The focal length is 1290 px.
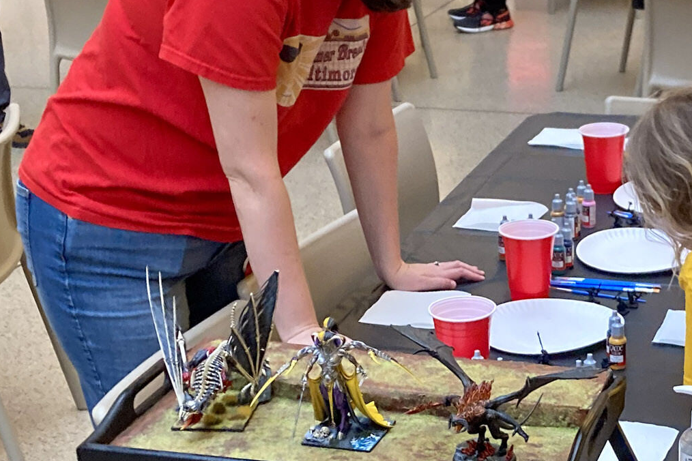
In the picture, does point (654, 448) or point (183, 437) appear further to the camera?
point (654, 448)

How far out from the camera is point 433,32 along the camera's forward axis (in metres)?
6.93

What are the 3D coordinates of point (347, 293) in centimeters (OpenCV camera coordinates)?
(0, 11, 231)

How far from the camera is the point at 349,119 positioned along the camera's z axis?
205cm

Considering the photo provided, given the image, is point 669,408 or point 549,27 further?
point 549,27

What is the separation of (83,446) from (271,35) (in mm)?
594

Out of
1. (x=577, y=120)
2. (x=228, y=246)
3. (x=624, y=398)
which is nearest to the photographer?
(x=624, y=398)

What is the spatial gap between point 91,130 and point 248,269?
15.6 inches

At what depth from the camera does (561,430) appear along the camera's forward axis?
126 centimetres

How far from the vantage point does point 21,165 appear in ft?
6.30

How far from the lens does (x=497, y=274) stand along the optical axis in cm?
214

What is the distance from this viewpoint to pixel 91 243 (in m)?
1.89

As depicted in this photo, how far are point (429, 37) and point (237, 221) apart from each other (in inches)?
195

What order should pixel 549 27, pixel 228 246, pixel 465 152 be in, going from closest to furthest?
pixel 228 246
pixel 465 152
pixel 549 27

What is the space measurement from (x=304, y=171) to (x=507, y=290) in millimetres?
2947

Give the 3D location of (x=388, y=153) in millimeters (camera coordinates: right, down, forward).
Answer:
(69, -125, 2079)

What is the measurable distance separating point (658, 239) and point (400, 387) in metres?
0.95

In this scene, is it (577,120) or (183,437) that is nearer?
(183,437)

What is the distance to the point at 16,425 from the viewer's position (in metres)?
3.35

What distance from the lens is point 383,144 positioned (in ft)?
6.79

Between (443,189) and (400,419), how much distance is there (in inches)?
130

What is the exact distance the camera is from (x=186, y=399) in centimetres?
134

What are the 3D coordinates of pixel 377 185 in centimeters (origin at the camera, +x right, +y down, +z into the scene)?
(5, -7, 207)
